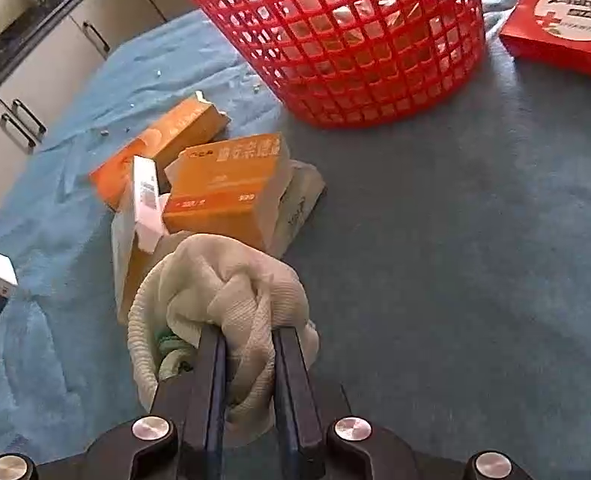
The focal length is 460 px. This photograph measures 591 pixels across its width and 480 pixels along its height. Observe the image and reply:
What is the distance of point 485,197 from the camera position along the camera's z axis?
19.1cm

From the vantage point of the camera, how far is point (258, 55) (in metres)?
0.231

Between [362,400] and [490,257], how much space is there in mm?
75

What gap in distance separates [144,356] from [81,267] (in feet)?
0.658

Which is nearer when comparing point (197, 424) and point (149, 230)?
point (197, 424)

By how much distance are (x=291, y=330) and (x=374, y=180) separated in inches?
5.06

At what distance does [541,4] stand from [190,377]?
264 millimetres

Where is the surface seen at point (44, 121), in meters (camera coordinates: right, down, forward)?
(-0.678, -0.321, 1.090)

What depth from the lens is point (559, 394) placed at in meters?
0.131

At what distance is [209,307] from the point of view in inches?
4.60

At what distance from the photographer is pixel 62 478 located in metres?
0.065

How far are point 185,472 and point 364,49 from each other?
0.192 metres

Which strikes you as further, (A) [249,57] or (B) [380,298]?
(A) [249,57]

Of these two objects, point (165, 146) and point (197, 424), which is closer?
point (197, 424)

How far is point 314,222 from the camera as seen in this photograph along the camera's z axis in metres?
0.228

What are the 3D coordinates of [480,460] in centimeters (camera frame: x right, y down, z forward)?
(3.3, 3.9, 7.0)

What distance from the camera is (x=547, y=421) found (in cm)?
12.8

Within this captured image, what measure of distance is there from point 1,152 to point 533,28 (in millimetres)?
1157

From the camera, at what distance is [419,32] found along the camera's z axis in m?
0.199

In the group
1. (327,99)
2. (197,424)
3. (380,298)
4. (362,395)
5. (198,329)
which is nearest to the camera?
(197,424)

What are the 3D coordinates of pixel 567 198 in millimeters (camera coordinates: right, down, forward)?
(117, -16, 172)

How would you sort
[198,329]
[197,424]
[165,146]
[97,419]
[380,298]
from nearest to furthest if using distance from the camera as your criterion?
[197,424]
[198,329]
[380,298]
[97,419]
[165,146]

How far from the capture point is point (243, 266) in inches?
4.98
